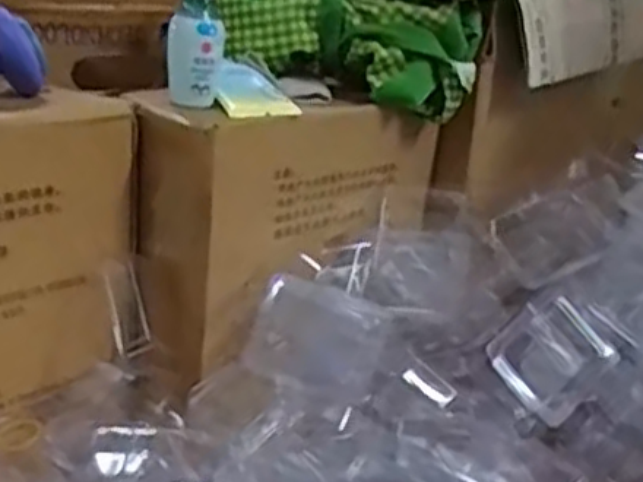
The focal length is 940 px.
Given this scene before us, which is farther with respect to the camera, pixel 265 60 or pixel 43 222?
pixel 265 60

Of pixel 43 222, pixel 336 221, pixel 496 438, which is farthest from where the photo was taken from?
pixel 336 221

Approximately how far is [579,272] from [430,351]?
0.131 m

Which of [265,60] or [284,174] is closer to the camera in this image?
[284,174]

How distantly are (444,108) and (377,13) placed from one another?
0.306ft

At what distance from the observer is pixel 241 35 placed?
0.791 metres

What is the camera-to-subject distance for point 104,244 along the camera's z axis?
67.2 cm

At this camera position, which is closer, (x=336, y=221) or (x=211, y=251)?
(x=211, y=251)

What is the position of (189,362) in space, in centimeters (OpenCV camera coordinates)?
(-9.7, 8.9, 68.3)

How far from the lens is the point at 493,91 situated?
2.768 ft

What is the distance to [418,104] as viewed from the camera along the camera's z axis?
77.1 centimetres

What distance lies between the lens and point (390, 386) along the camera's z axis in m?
0.669

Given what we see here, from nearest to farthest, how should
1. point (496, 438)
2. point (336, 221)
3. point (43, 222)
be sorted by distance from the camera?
point (43, 222) < point (496, 438) < point (336, 221)

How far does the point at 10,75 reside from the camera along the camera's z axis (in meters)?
0.652

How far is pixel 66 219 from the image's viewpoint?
2.115ft

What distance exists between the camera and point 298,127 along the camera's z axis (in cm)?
71.0

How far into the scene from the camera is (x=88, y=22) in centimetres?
85.5

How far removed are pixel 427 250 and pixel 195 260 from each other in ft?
0.658

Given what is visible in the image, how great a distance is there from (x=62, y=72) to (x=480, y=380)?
0.451 m

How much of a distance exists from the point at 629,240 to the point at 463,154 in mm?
173

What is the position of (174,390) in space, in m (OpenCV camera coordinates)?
(-0.108, 0.110, 0.686)

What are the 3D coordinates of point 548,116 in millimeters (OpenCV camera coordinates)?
(216, -118, 918)

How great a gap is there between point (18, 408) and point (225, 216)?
0.200 meters
